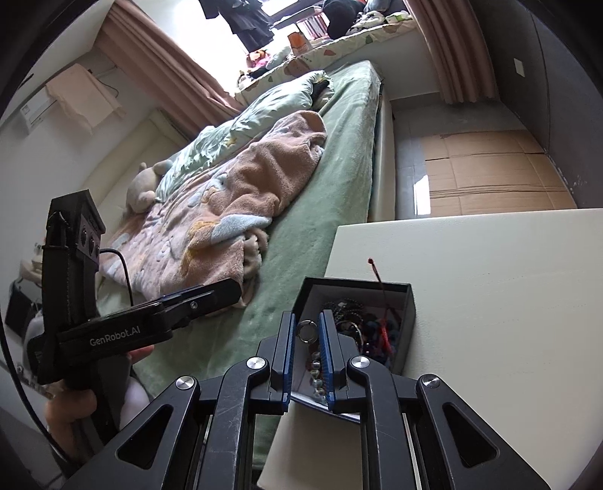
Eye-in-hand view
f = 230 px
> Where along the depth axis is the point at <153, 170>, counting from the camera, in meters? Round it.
1.22 m
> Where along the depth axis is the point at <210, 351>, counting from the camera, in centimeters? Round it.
32 cm
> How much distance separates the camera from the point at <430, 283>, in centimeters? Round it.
22 cm
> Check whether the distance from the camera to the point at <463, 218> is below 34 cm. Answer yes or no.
yes
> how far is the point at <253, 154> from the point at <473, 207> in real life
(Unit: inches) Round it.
30 in
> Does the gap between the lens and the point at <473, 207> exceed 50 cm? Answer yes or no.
yes
